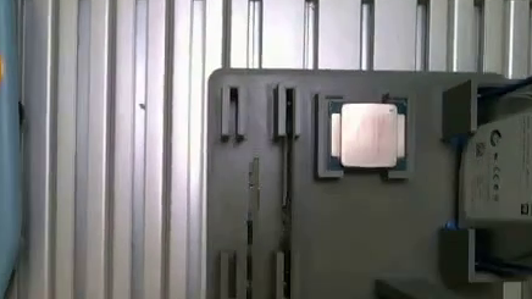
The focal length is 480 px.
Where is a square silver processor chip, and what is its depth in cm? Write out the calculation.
Pixel: (369, 131)
Edge pixels: (331, 136), (404, 136)
Span in pixels = 404 − 331 = 73 px
Real span ≈ 4.9 cm
Depth = focal length × real span / span in pixels = 480 × 4.9 / 73 = 32.2 cm
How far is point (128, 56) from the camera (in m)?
0.336
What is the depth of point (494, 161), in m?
0.283
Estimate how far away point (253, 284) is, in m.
0.325
